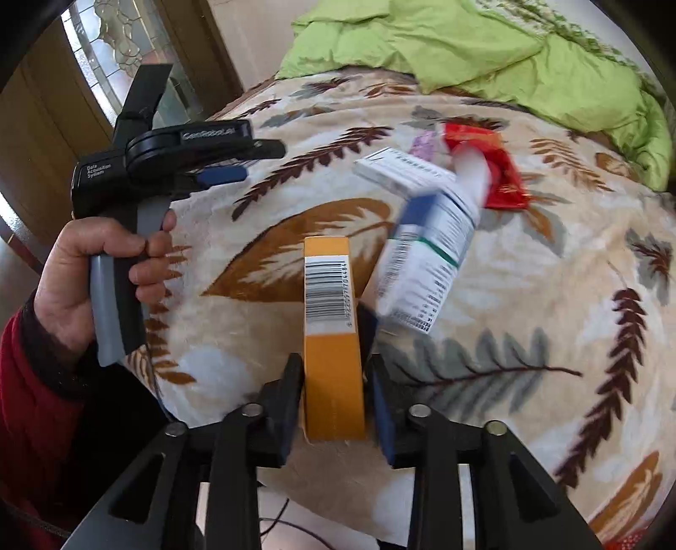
### I'd like the distance from the camera to pixel (208, 393). Tell me briefly.
Pixel (208, 393) sits 16.3 cm from the camera.

### From the viewpoint of this shot, is the blurred white bottle @ (426, 262) under 9 cm away? (Y/N)
N.

### For this image, determine the depth of the orange box @ (332, 338). Answer in a sentence.
In camera coordinates, the orange box @ (332, 338) has a depth of 11.3 cm.

### Which one is deeper in the image, pixel (419, 143) or pixel (202, 138)? Answer in a sentence.
Given pixel (202, 138) and pixel (419, 143), the farther one from the lens is pixel (419, 143).

### How far is the blurred white bottle @ (426, 262) from the orange box @ (332, 338)? Answer in a sentence.
Measured point to point, the blurred white bottle @ (426, 262) and the orange box @ (332, 338) are 6.7 cm apart.

